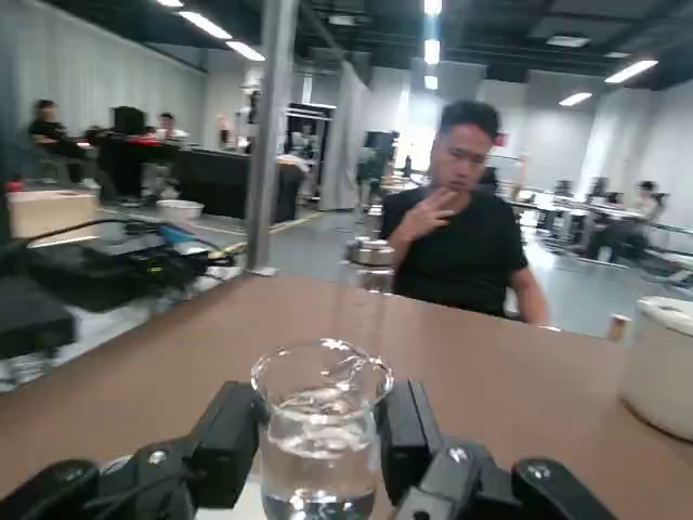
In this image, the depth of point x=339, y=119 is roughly 6.5 m.
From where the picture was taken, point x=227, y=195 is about 5.1 m away.
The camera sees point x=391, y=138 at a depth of 6.6 m.
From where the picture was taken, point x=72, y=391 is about 0.4 m away.
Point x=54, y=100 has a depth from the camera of 5.6 m.
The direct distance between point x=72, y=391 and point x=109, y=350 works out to 0.1 m.
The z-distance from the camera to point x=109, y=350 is 0.5 m.
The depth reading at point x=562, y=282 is 5.1 m.
